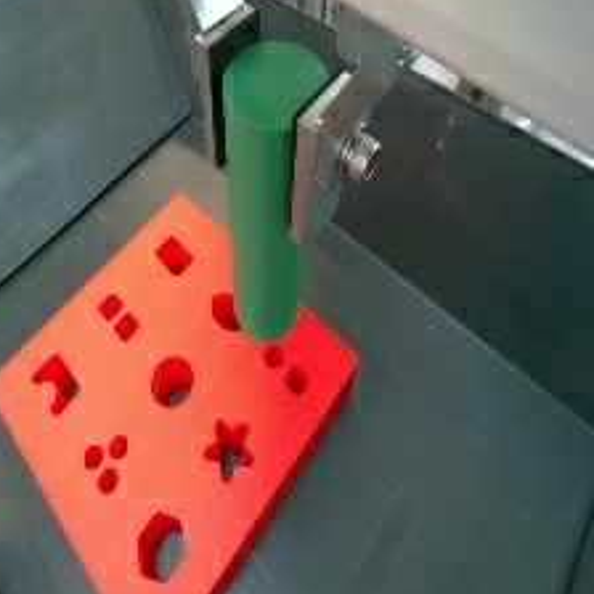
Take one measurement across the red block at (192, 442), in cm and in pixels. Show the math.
Real size ≈ 23.1 cm
Endpoints: (61, 310), (267, 517)
Size in pixels = sqrt((267 - 61)^2 + (517 - 310)^2) = 292 px
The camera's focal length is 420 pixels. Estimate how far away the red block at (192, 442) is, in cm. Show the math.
Depth = focal length * real size / size in pixels = 420 * 23.1 / 292 = 33.2 cm
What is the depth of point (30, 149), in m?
0.49
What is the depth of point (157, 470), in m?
0.31
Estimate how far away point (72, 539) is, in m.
0.29
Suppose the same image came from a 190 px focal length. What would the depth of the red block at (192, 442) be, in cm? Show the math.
Depth = focal length * real size / size in pixels = 190 * 23.1 / 292 = 15.0 cm
